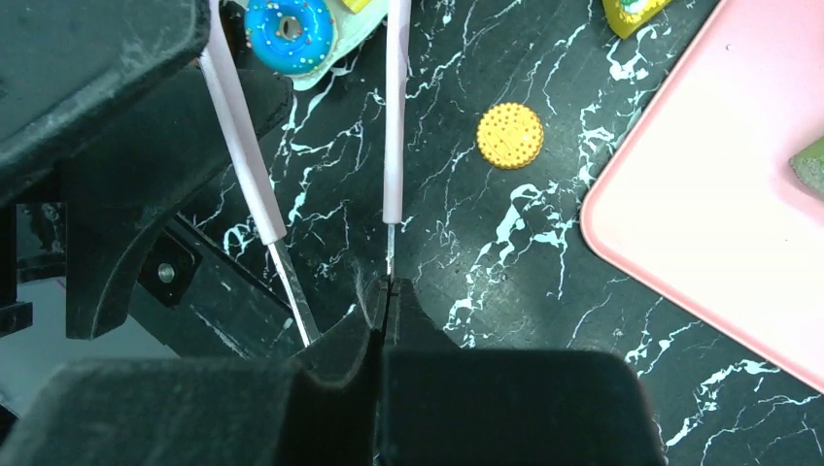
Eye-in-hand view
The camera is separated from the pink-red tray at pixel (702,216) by 29 cm.
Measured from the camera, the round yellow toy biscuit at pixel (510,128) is 31 cm away.
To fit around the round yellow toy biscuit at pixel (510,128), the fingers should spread 5 cm.
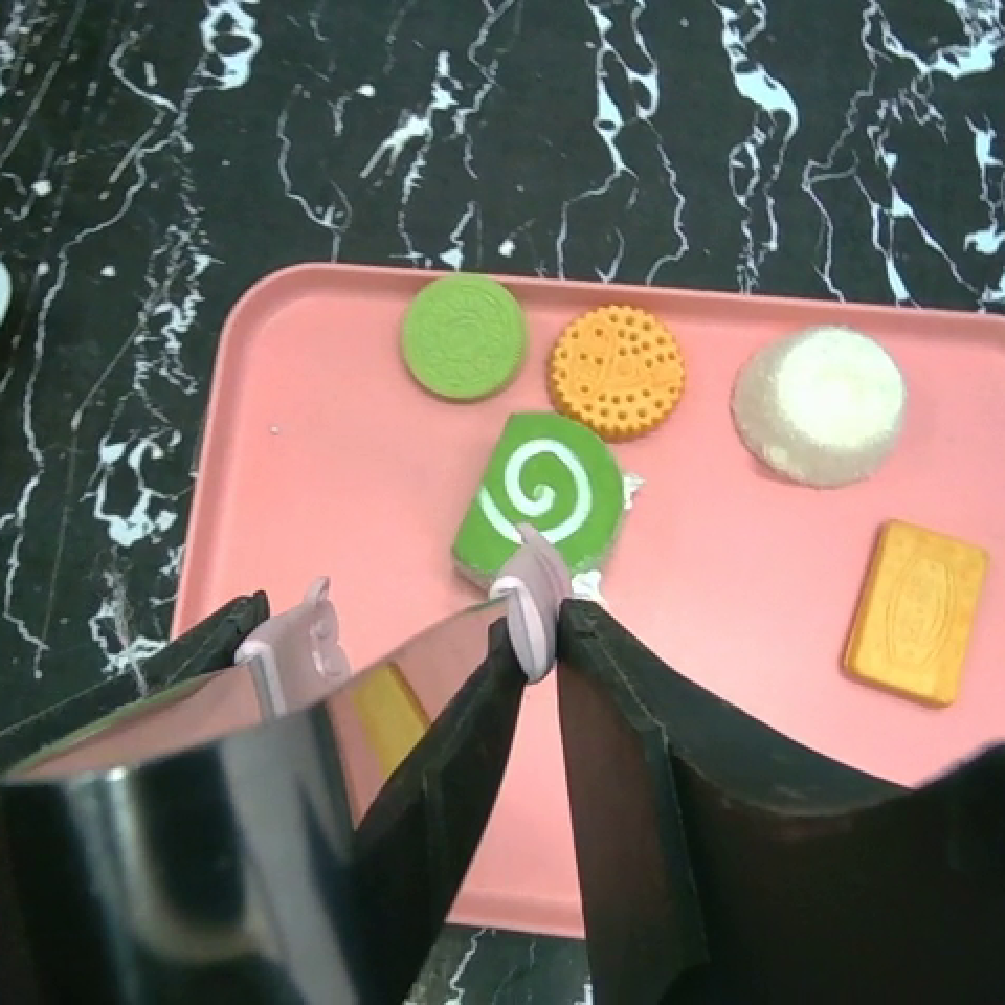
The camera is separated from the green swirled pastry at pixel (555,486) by 29 cm.
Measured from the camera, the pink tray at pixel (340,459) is 33 cm away.
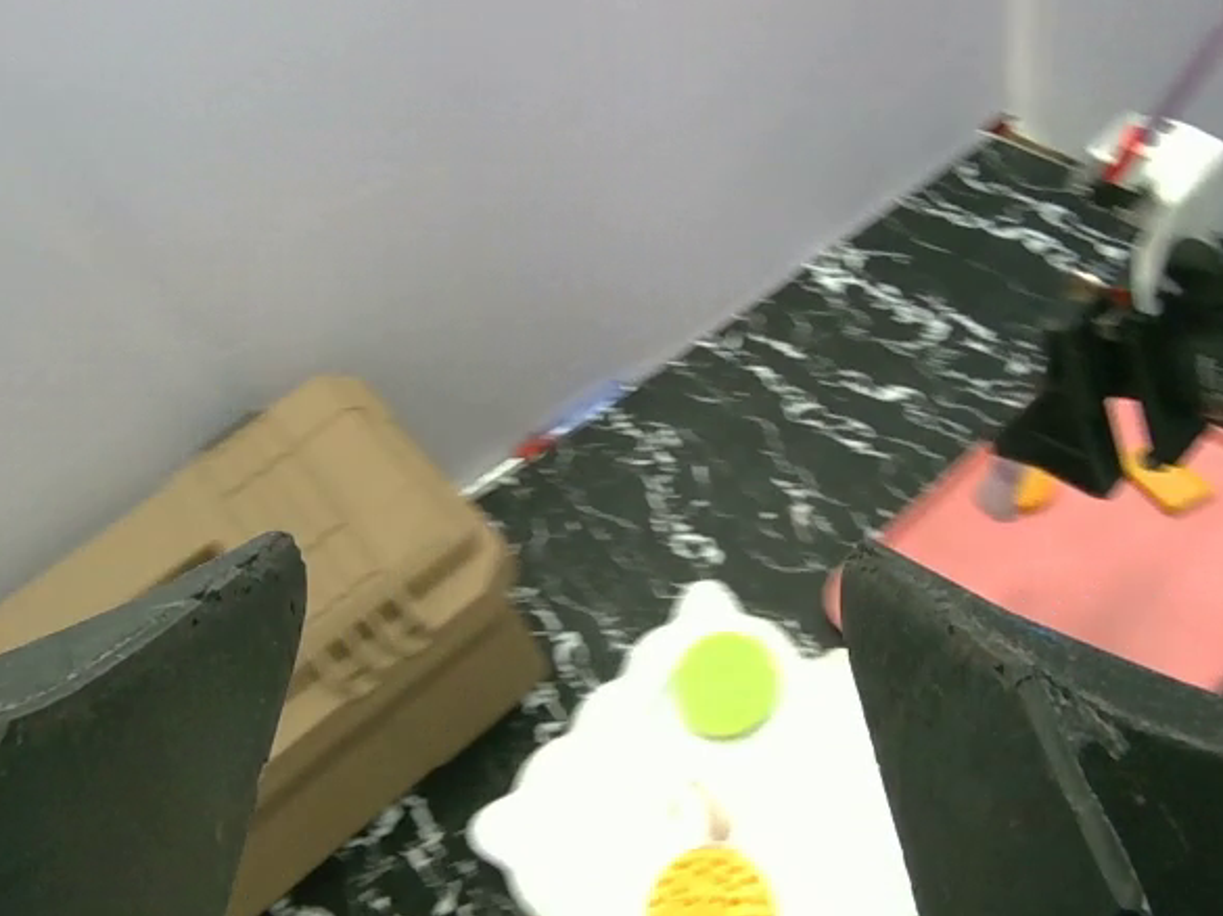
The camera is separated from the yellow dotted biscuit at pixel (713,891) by 32 cm.
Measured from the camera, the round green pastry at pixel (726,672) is 38 cm away.
